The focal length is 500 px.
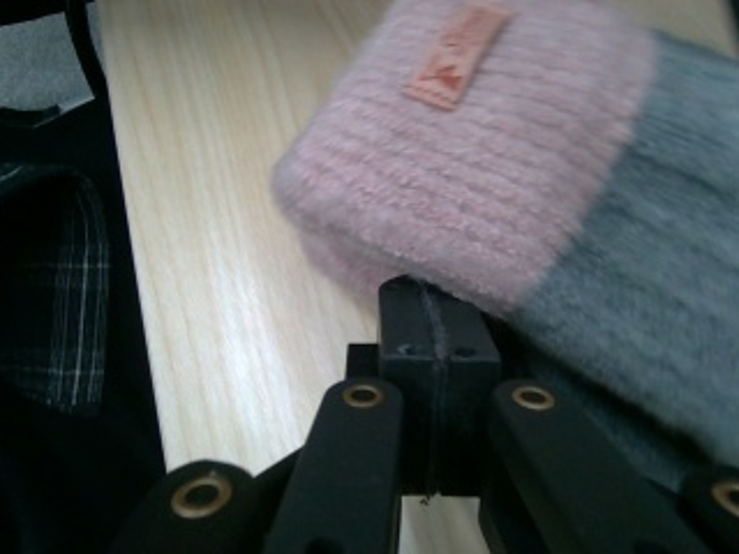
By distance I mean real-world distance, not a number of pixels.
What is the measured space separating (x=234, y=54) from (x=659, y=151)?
13.7 centimetres

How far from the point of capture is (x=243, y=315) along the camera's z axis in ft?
0.432

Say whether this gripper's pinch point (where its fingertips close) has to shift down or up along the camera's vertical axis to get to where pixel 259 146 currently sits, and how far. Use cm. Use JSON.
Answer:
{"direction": "up", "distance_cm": 4.6}

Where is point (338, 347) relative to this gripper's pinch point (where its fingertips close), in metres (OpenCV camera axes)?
(-0.016, 0.011, 0.010)

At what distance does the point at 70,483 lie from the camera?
213 millimetres

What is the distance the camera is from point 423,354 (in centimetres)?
7.5

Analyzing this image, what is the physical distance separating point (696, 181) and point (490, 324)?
0.192 ft

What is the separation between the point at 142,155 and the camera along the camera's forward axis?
16.2 cm

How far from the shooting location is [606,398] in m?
0.082

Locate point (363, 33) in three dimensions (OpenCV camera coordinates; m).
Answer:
(-0.002, -0.080, 0.165)

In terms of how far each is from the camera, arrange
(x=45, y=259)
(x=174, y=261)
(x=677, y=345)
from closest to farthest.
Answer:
(x=677, y=345) → (x=174, y=261) → (x=45, y=259)

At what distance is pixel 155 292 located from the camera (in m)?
0.140

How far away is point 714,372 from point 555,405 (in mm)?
47

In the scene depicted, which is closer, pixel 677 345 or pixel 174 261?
pixel 677 345

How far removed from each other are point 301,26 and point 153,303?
10.6cm

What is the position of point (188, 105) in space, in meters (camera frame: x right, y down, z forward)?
(-0.061, -0.058, 0.167)

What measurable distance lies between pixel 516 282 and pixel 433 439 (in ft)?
0.127

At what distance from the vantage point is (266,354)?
12.6 centimetres

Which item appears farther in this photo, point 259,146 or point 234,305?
point 259,146

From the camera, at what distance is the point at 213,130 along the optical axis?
0.160m

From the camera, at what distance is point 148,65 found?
179 millimetres

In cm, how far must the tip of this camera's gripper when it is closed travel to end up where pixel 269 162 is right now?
6.8

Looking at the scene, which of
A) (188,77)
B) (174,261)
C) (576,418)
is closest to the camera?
(576,418)

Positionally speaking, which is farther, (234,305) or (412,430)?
(234,305)

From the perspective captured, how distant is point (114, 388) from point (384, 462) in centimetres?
22.3

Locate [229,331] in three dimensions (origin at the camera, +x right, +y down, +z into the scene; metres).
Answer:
(-0.036, 0.014, 0.130)

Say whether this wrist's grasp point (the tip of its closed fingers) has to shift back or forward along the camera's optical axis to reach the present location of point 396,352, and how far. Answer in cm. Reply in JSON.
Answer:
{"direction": "back", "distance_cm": 3.7}
